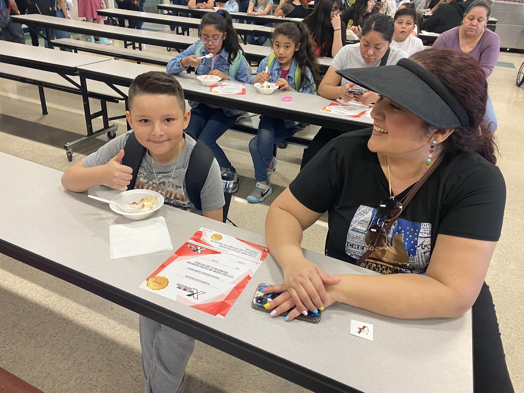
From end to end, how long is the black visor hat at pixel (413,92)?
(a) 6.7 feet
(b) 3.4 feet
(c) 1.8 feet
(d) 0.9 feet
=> (d) 0.9 feet
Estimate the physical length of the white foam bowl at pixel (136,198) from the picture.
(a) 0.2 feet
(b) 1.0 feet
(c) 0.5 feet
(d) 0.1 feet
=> (c) 0.5 feet
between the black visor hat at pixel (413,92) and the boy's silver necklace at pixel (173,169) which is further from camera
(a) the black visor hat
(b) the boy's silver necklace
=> (b) the boy's silver necklace
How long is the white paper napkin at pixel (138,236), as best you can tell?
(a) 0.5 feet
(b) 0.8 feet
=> (a) 0.5 feet
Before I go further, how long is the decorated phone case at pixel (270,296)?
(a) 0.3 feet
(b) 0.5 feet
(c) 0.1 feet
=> (b) 0.5 feet
